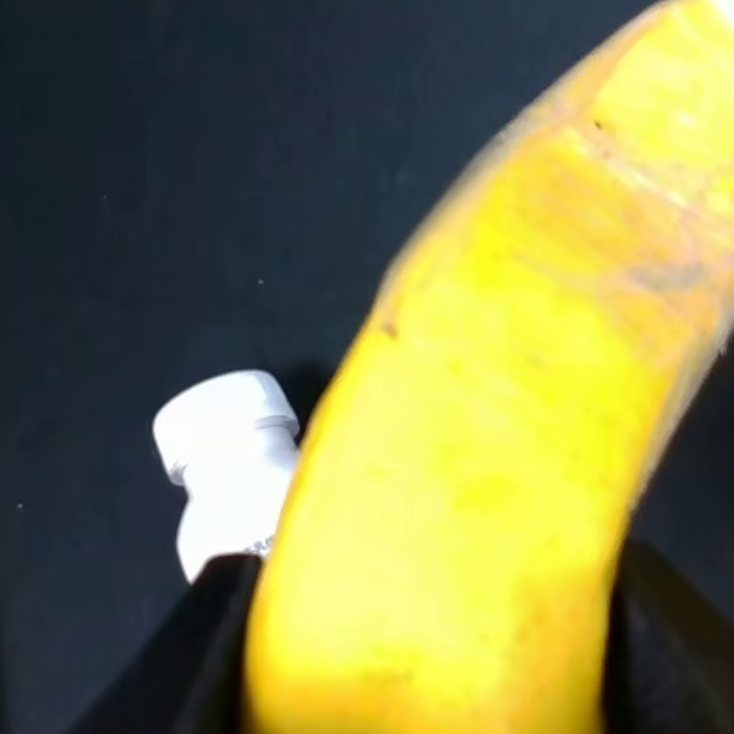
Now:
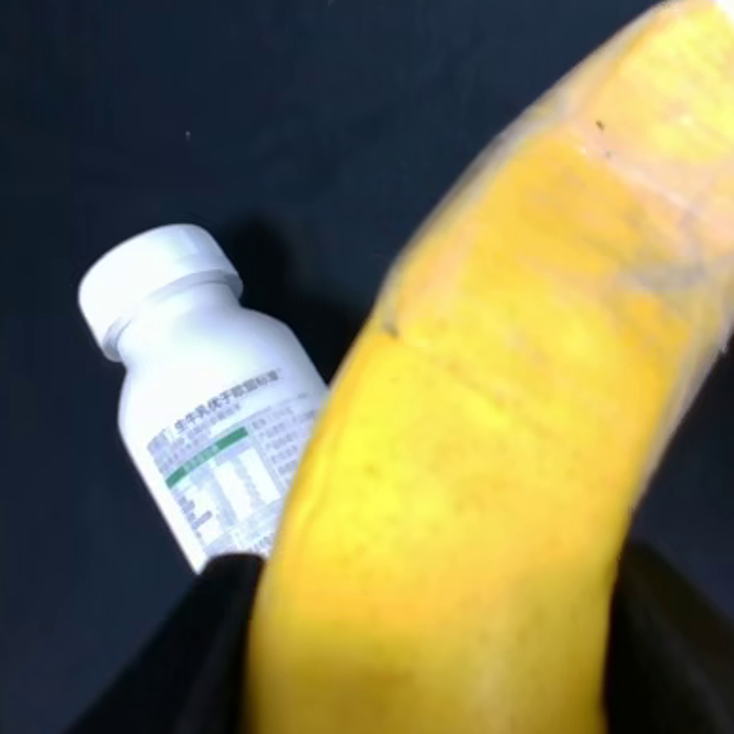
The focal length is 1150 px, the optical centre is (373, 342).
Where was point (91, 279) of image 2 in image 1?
[166, 413]
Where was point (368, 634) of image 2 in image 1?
moved
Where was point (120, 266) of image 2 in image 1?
[194, 405]
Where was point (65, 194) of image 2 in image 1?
[141, 323]
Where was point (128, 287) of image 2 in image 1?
[200, 424]
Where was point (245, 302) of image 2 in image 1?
[293, 440]
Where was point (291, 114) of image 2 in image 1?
[352, 276]
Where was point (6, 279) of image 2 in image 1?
[79, 394]
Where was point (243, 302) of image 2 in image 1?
[291, 439]
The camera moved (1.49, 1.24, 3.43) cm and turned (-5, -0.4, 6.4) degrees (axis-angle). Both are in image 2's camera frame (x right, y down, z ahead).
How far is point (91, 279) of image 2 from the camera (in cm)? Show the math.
Same point in image 1: (166, 413)
Lens distortion: small
Without the rotation = (166, 413) rotated by (5, 0.4, -6.4) degrees = (178, 335)
Disparity in x = 178 - 91 = 87 px
Pixels from centre = 178 - 373 = -195 px
Depth = (focal length × move right - pixels from centre × move ahead) / disparity = (1150 × 1.49 - (-195) × 3.43) / 87 = (1713.5 - (-668.85)) / 87 = 2382.35 / 87 = 27.4 cm
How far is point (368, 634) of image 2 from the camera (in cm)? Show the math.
Same point in image 1: it moved, so can't triangulate
Depth ≈ 8.4 cm
